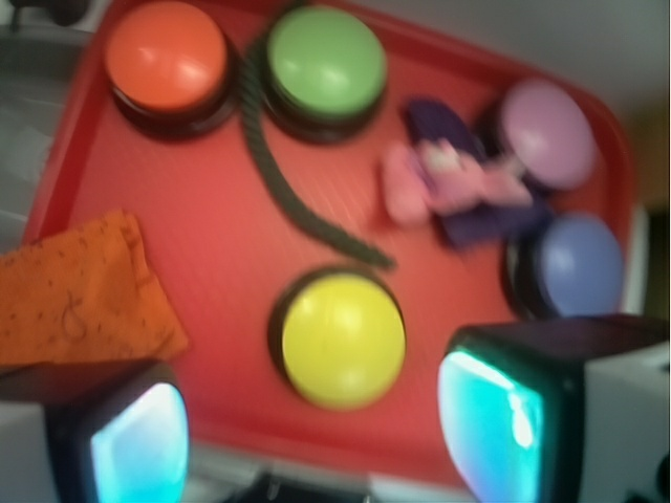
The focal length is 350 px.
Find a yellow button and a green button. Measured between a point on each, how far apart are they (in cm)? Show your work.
Yellow button: pixel (343, 332), depth: about 19.4 cm
Green button: pixel (327, 60), depth: about 20.5 cm
Offset across the image: about 16.2 cm
Depth offset = 20.5 - 19.4 = 1.1 cm
Straight-line distance = sqrt(offset across the image^2 + depth offset^2) = sqrt(16.2^2 + 1.1^2) = 16.2 cm
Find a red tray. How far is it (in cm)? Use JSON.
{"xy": [224, 252], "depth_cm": 22.1}
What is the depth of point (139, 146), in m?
0.219
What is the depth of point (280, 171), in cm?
22.5
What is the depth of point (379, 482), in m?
0.217
